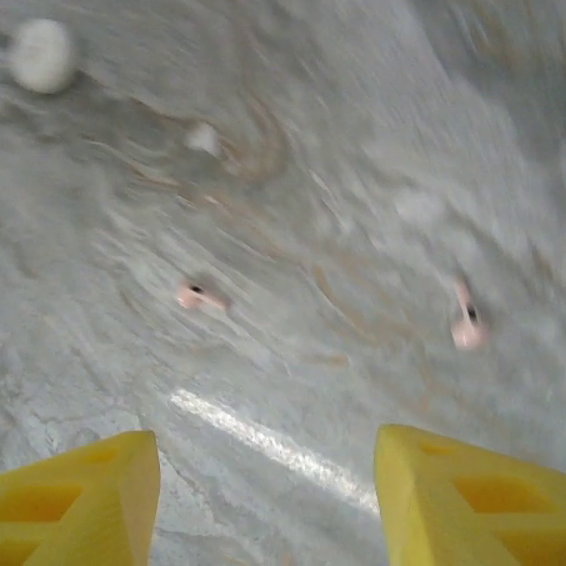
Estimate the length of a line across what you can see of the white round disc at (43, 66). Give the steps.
True size ≈ 5.0 cm
Endpoints: (43, 19), (43, 94)
Size in pixels = 94 - 19 = 75 px
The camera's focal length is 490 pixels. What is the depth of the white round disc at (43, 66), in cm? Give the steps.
Distance from the camera = focal length × true size / size in pixels = 490 × 5.0 / 75 = 32.7 cm
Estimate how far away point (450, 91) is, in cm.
23.8
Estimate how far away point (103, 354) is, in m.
0.323
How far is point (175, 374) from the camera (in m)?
0.299
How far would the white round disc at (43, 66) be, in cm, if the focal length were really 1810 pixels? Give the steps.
Distance from the camera = focal length × true size / size in pixels = 1810 × 5.0 / 75 = 120.7 cm
